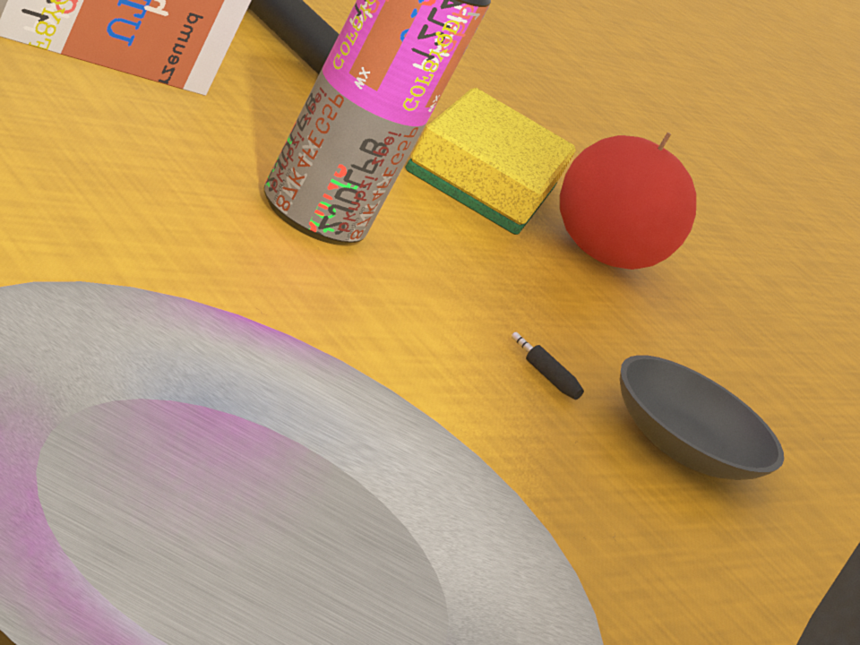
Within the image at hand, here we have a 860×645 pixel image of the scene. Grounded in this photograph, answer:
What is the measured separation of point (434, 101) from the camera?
31.90 inches

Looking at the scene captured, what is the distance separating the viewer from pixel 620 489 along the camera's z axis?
0.760 meters

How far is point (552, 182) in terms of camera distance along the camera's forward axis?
985mm

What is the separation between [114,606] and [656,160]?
50.5 cm

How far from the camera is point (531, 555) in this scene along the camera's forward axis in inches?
25.49

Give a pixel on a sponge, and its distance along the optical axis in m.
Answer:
(491, 159), 0.950 m

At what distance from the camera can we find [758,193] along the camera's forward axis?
1257 millimetres

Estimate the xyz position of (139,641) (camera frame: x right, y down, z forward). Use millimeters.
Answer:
(-82, 90, 512)

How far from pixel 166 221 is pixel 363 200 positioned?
97 millimetres

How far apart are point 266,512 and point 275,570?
0.101ft

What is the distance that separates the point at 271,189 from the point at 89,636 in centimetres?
36.3

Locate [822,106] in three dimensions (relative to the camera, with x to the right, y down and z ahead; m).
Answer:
(0.348, -0.192, 1.607)

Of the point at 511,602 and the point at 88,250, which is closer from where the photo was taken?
the point at 511,602

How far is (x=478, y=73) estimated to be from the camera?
118.1cm

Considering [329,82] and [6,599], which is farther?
[329,82]

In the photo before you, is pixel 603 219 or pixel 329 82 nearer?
pixel 329 82

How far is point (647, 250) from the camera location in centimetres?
95.7

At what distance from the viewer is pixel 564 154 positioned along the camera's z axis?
1019 mm
